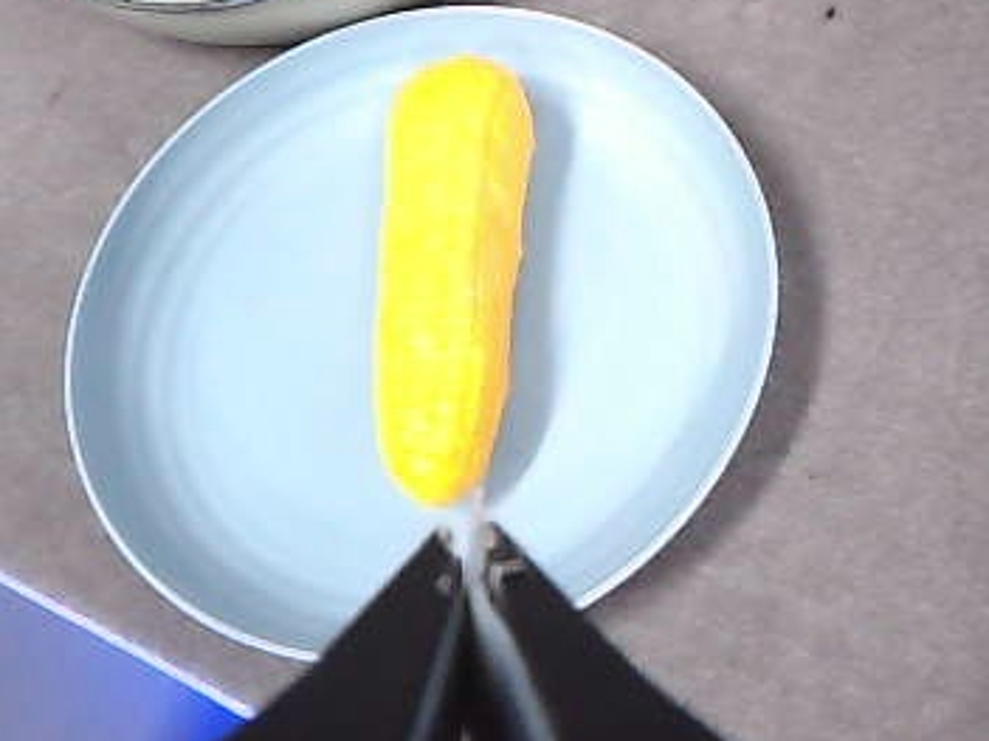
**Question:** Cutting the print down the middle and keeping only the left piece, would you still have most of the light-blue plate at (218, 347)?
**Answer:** yes

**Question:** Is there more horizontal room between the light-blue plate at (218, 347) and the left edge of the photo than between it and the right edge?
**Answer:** no

